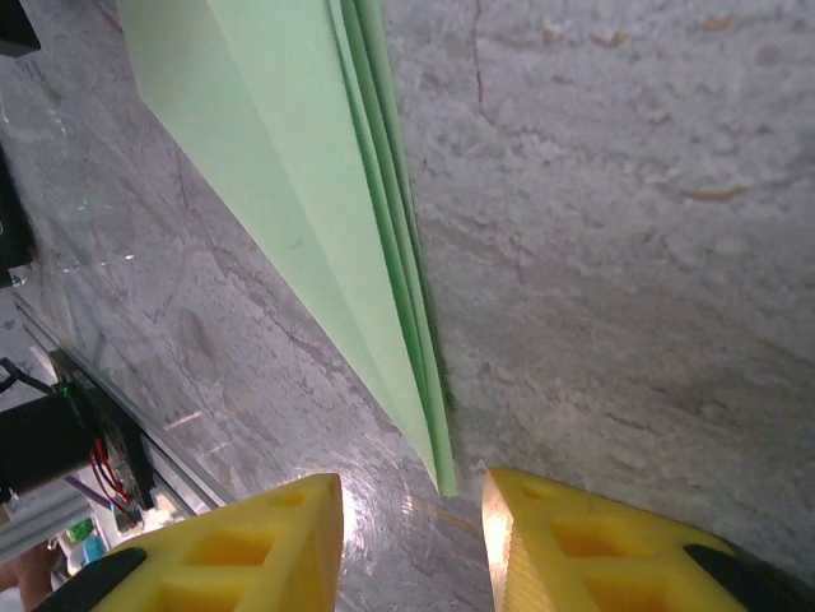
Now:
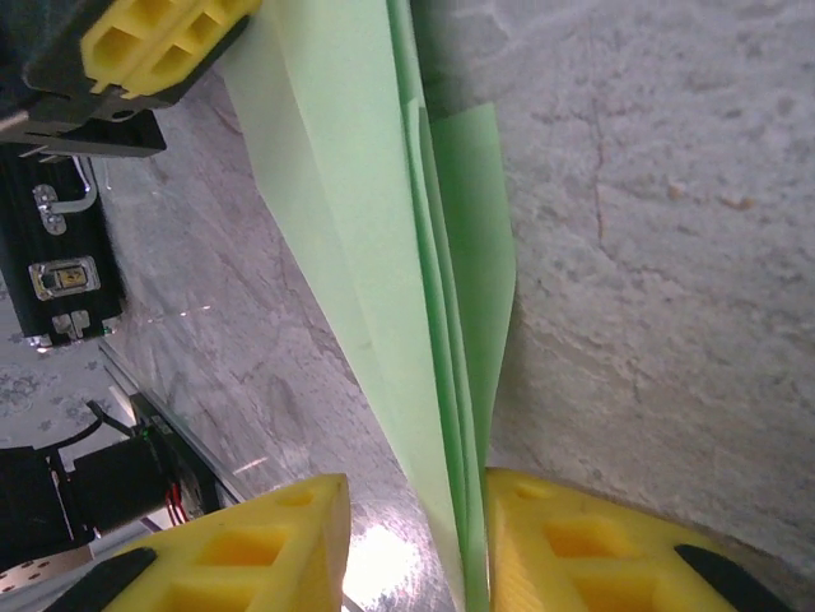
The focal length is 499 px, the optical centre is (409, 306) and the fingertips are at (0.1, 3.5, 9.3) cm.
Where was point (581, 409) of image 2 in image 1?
[469, 299]
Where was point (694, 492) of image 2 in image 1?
[574, 372]
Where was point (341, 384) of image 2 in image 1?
[247, 307]
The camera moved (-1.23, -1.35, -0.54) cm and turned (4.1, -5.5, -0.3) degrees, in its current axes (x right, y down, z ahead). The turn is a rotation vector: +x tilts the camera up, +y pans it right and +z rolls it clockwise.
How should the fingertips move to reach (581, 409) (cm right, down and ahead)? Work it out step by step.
Match in image 1: (469, 299)
Lens distortion: small
With the camera's turn undone = (469, 299) rotated by (-4.1, 5.5, 0.3) degrees = (518, 335)
Disparity in y = 335 - 409 = -74 px
Pixels from centre = 335 - 306 = 29 px
Depth = (focal length × move down - pixels from centre × move ahead) / disparity = (499 × (-1.35) - 29 × (-0.54)) / (-74) = (-673.65 - (-15.66)) / (-74) = -657.99 / (-74) = 8.9 cm
Right of the camera = (x - centre x) × depth / focal length = (581 - 409) × 8.9 / 499 = 3.1 cm
Down from the camera = (y - centre y) × depth / focal length = (409 - 306) × 8.9 / 499 = 1.8 cm
Offset = (right, down, depth) - fingertips = (3.1, 1.8, 8.9) - (0.1, 3.5, 9.3) = (3.0, -1.7, -0.4) cm
Between the fingers? maybe
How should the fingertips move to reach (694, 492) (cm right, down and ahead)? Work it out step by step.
Match in image 1: (574, 372)
Lens distortion: small
With the camera's turn undone = (574, 372) rotated by (-4.1, 5.5, 0.3) degrees = (631, 413)
Disparity in y = 413 - 492 = -79 px
Pixels from centre = 413 - 306 = 107 px
Depth = (focal length × move down - pixels from centre × move ahead) / disparity = (499 × (-1.35) - 107 × (-0.54)) / (-79) = (-673.65 - (-57.78)) / (-79) = -615.87 / (-79) = 7.8 cm
Right of the camera = (x - centre x) × depth / focal length = (694 - 409) × 7.8 / 499 = 4.5 cm
Down from the camera = (y - centre y) × depth / focal length = (492 - 306) × 7.8 / 499 = 2.9 cm
Offset = (right, down, depth) - fingertips = (4.5, 2.9, 7.8) - (0.1, 3.5, 9.3) = (4.4, -0.6, -1.5) cm
Between the fingers? maybe
